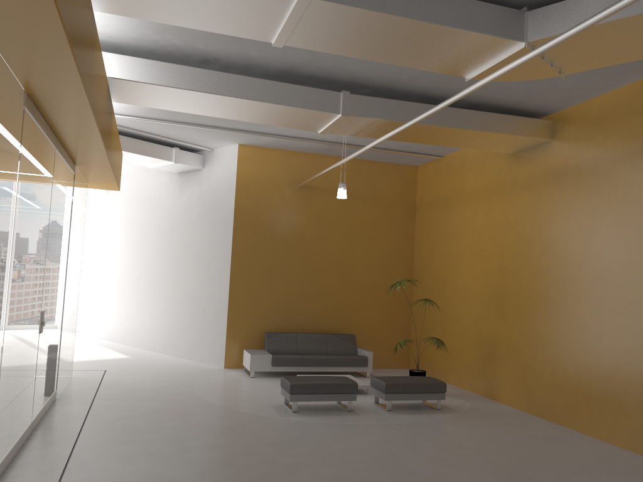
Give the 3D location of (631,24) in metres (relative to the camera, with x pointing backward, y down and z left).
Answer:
(-4.68, -1.82, -2.60)

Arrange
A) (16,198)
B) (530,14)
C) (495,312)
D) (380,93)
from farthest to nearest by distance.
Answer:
(495,312)
(380,93)
(530,14)
(16,198)

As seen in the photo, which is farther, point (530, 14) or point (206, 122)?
point (206, 122)

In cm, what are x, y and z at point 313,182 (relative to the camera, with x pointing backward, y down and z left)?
(-1172, -122, 18)

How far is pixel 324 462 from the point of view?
18.4 feet

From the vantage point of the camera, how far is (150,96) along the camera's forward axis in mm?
7049

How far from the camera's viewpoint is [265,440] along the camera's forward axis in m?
6.28

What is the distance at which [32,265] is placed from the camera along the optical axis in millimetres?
5559

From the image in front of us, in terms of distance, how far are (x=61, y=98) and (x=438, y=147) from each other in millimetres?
7423

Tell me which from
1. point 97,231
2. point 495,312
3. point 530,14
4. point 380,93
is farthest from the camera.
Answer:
point 97,231

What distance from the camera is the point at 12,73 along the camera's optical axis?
13.9 ft

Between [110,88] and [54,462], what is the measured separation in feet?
14.0

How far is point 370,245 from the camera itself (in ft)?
39.5

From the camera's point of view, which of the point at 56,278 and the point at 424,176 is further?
the point at 424,176

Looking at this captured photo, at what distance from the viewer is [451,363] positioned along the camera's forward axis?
10557 millimetres

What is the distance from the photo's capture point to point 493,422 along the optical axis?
772 cm

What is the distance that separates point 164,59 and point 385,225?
6.46m

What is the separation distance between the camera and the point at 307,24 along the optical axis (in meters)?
4.99

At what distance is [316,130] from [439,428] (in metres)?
4.46

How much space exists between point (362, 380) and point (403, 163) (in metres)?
4.81

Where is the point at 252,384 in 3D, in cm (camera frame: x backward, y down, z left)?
(-951, 245, 117)

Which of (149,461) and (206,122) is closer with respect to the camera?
(149,461)

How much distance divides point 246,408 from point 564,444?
13.5 ft
